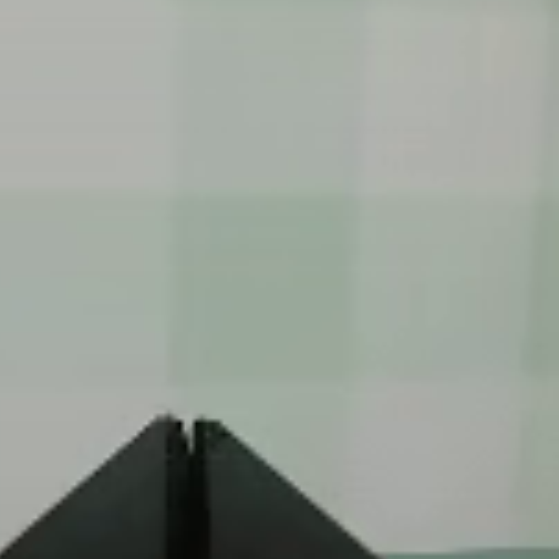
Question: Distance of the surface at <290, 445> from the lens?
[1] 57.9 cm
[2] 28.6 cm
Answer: 2

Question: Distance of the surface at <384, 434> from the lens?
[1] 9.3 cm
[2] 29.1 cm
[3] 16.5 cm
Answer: 2

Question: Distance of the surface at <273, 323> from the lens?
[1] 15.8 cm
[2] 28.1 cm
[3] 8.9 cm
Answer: 2

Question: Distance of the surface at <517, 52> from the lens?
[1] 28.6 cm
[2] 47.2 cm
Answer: 1

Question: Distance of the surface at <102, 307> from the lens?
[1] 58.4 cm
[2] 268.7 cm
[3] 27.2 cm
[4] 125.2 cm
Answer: 3

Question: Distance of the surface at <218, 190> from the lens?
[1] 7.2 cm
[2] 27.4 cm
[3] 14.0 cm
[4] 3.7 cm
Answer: 2

